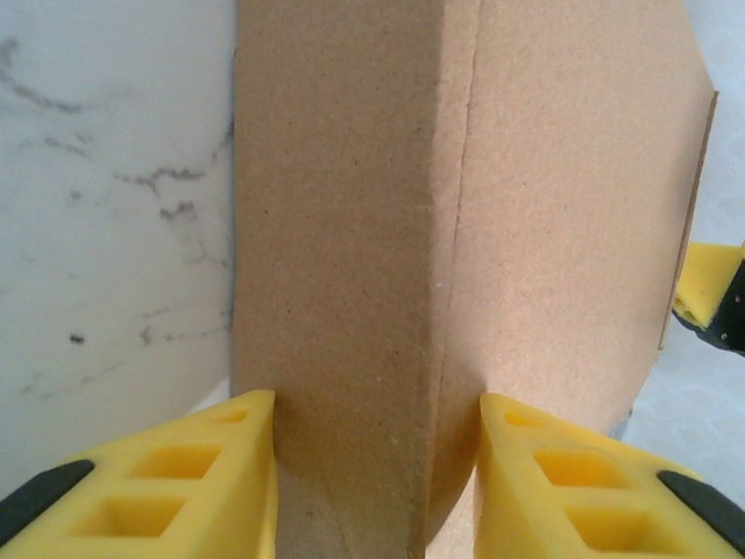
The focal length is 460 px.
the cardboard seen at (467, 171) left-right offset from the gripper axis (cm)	right: 1.5
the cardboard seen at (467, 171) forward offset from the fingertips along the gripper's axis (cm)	0.6
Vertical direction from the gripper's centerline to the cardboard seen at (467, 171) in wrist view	up
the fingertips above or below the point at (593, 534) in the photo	above
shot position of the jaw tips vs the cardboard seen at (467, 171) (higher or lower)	lower
